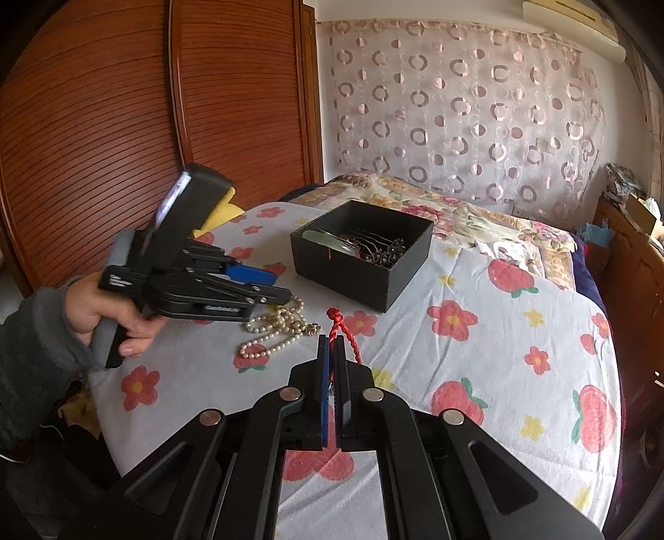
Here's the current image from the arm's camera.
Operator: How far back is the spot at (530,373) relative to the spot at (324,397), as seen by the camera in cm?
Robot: Roughly 9.5 cm.
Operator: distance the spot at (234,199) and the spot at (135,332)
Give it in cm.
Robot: Roughly 94.7 cm.
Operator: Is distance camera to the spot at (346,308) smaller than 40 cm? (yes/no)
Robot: Yes.
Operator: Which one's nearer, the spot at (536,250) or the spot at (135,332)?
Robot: The spot at (135,332).
